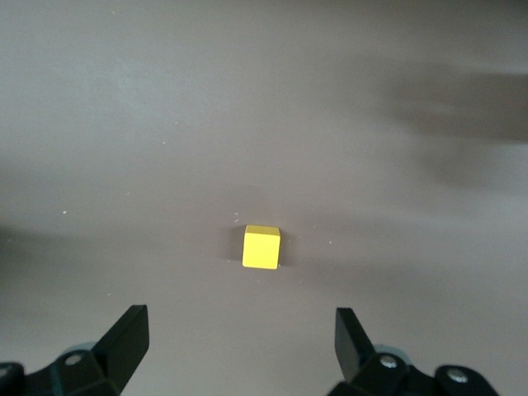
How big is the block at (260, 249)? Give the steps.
Actual size ≈ 6.0 cm
Edges: (259, 267), (263, 226)
Size in the image = sqrt((263 - 259)^2 + (267 - 226)^2) = 41 px
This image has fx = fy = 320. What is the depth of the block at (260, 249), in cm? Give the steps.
Distance from the camera = focal length * actual size / size in the image = 320 * 6.0 / 41 = 46.8 cm
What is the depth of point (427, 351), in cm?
52.6
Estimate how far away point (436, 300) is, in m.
0.511
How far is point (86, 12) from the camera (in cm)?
44.5
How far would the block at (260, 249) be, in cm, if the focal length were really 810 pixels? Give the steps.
Distance from the camera = focal length * actual size / size in the image = 810 * 6.0 / 41 = 118.5 cm
